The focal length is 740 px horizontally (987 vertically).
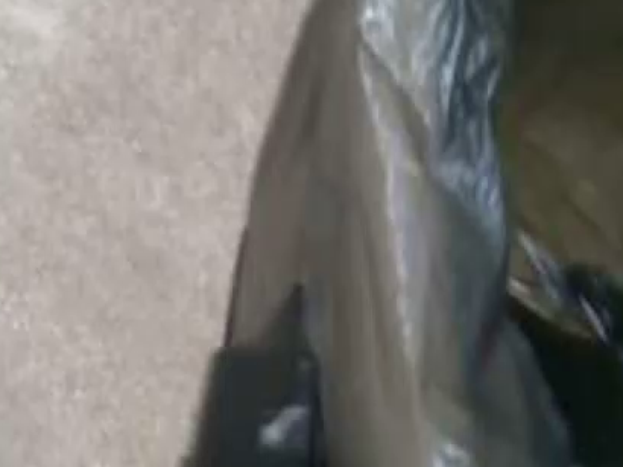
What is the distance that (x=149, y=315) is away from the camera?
319mm

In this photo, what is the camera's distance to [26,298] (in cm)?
31.4

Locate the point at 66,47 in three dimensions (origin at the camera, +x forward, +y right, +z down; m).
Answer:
(0.314, -0.101, -0.057)

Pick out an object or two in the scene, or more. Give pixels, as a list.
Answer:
- trash can (404, 151)

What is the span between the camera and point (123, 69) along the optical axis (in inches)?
12.46

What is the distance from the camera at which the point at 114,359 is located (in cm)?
31.7

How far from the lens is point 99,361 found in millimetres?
316

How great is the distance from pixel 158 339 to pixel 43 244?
5.7 centimetres

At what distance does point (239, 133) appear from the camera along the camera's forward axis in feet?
1.077

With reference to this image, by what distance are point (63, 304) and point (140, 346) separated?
1.38 inches

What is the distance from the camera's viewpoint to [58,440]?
310 millimetres

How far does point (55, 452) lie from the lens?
309 mm

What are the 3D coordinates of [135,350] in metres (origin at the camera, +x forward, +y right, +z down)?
(0.319, -0.076, 0.039)
